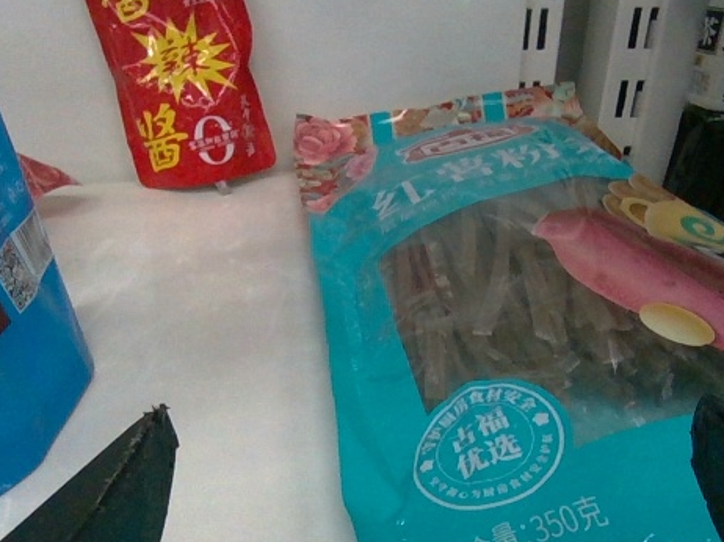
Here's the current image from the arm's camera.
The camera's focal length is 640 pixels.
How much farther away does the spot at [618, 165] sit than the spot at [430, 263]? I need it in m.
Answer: How much farther the spot at [618, 165] is than the spot at [430, 263] from the camera: 0.040 m.
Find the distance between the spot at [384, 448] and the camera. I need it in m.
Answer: The distance between the lens and the spot at [384, 448] is 0.183 m.
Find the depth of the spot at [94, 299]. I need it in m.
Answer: From the lens, the spot at [94, 299] is about 0.311 m away.
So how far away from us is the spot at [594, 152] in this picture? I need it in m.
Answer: The range from the camera to the spot at [594, 152] is 0.310 m.
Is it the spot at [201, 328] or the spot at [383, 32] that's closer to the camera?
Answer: Checking the spot at [201, 328] against the spot at [383, 32], the one with less depth is the spot at [201, 328].
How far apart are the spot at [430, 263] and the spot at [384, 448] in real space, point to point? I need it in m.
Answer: Taking depth into account, the spot at [430, 263] and the spot at [384, 448] are 0.096 m apart.
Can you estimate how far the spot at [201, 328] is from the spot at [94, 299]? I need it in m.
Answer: A string stretched from the spot at [94, 299] to the spot at [201, 328] would measure 0.067 m.
